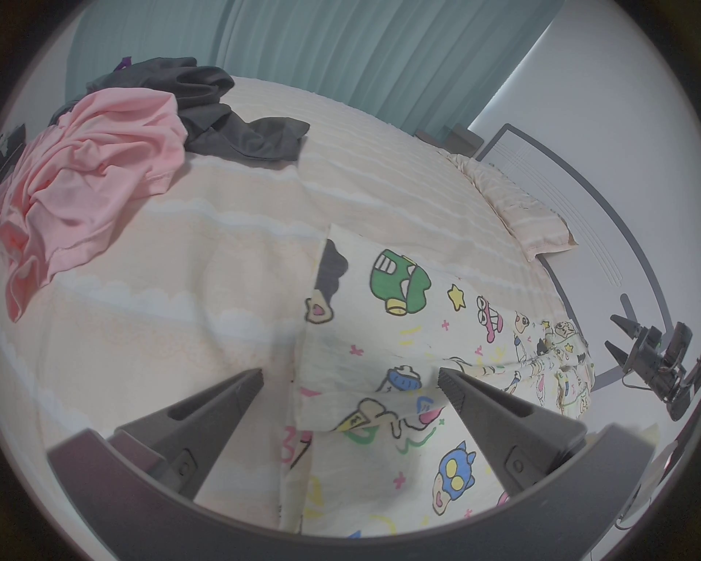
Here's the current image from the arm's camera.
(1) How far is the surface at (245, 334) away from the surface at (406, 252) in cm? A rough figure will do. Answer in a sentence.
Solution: Between the surface at (245, 334) and the surface at (406, 252), the distance is 15 cm.
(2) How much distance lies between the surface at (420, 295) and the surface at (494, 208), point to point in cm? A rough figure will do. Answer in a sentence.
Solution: The Euclidean distance from the surface at (420, 295) to the surface at (494, 208) measures 74 cm.
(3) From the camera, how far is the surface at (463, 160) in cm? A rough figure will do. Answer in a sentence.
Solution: The z-distance from the camera to the surface at (463, 160) is 75 cm.
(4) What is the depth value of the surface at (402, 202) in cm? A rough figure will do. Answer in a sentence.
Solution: The distance between the lens and the surface at (402, 202) is 24 cm.
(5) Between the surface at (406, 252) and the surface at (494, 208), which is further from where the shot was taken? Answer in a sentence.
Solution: Looking at the surface at (494, 208) and the surface at (406, 252), the one further back is the surface at (494, 208).
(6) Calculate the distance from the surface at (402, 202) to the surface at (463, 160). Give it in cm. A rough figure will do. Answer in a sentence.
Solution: A straight line from the surface at (402, 202) to the surface at (463, 160) would be 85 cm long.
